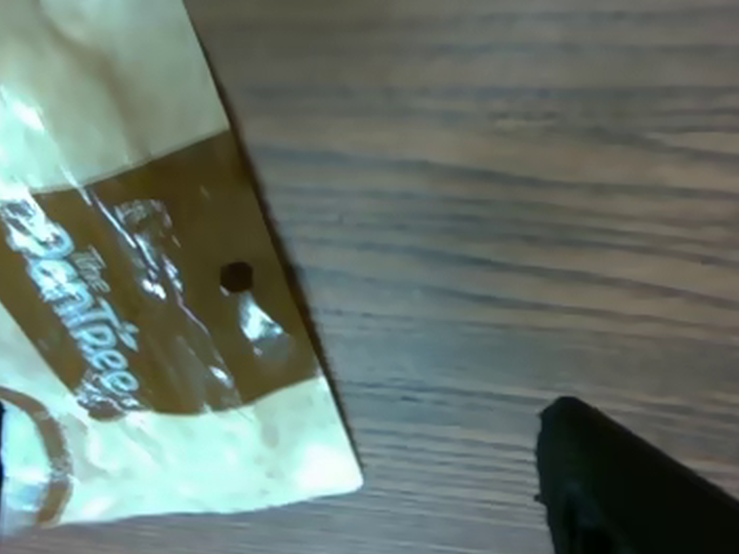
Q: Which way should a virtual pan shift the view, right or left, so that the tan PanTree pouch drifts toward the centre?
A: left
Q: If the photo were rotated 180 degrees, which side would the tan PanTree pouch end up on, right or left?
A: right
